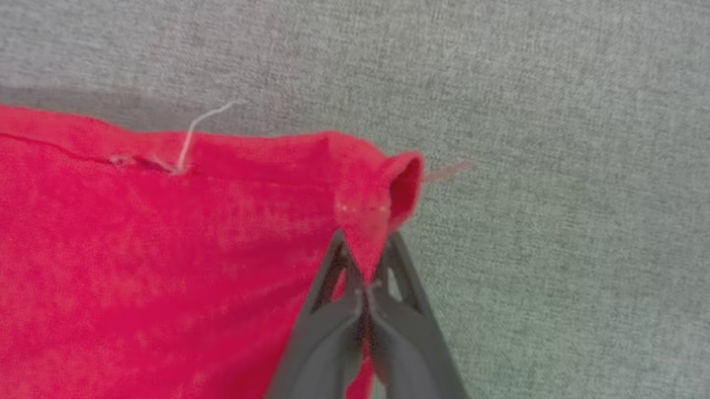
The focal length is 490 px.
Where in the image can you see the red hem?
(382, 188)

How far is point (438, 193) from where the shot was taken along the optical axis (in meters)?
0.135

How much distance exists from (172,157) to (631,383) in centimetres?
14.1

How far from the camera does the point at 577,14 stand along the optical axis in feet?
0.449

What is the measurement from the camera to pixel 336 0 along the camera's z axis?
132mm

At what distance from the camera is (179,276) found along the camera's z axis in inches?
4.96

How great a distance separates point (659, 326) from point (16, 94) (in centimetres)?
19.0

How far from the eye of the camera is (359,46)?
13.2 centimetres

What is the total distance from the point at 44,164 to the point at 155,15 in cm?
4.9

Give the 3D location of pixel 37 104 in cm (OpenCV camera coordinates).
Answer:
(-8.5, -2.5, 12.7)

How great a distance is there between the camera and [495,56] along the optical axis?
13.5cm

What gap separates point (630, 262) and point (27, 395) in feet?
0.538

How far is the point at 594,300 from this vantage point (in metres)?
0.139

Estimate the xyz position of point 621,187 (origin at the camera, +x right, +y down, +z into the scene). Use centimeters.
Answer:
(7.6, -0.4, 13.8)

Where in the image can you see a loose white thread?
(184, 151)

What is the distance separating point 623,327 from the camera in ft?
0.459
